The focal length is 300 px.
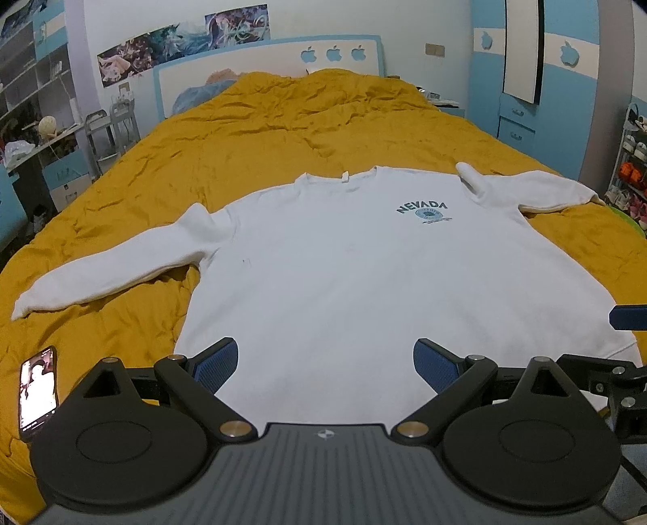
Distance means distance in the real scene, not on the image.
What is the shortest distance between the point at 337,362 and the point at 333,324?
0.129ft

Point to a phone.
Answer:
[39,390]

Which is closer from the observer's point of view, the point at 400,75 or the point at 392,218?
the point at 392,218

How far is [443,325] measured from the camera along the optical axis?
26.4cm

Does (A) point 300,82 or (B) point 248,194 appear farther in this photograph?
(A) point 300,82

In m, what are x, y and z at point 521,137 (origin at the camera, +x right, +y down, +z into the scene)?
(1.365, -0.926, 1.610)

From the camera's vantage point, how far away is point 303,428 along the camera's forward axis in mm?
62

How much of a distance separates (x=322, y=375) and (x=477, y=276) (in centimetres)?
21.5

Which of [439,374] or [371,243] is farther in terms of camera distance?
[371,243]

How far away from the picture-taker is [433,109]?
4.528 ft

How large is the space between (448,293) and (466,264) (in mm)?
69

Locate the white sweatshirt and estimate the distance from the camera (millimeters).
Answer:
(364, 283), 314 millimeters

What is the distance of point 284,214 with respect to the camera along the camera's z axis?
51.2 cm

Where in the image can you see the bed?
(283, 133)

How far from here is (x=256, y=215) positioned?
20.26 inches

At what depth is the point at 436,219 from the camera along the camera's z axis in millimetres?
461

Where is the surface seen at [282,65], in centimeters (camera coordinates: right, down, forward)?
(-27.9, -134.8, 163.7)

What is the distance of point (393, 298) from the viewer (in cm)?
29.1

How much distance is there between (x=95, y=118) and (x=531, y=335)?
2159mm

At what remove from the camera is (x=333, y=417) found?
8.08 inches
